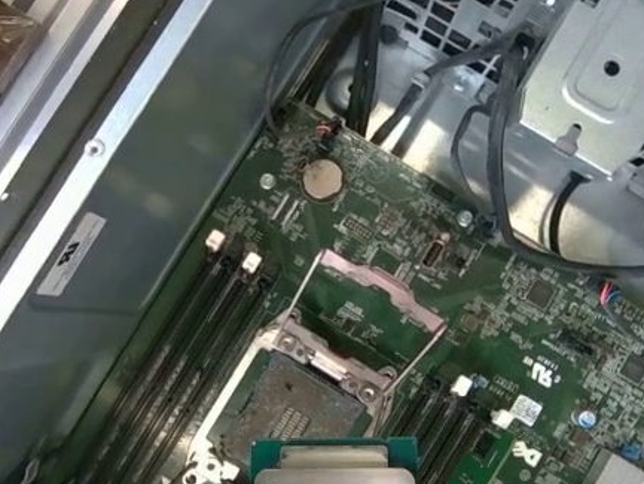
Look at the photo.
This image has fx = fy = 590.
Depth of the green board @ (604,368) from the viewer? I'd estimate 29.1 centimetres.
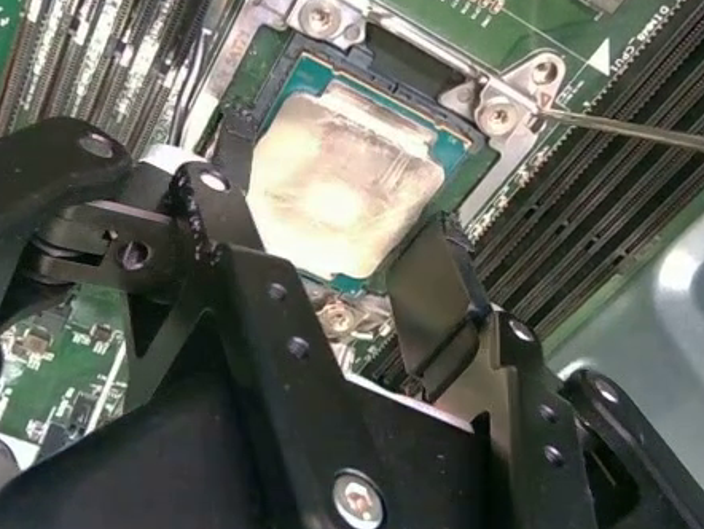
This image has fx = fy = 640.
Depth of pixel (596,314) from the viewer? I'd estimate 19.0 centimetres.
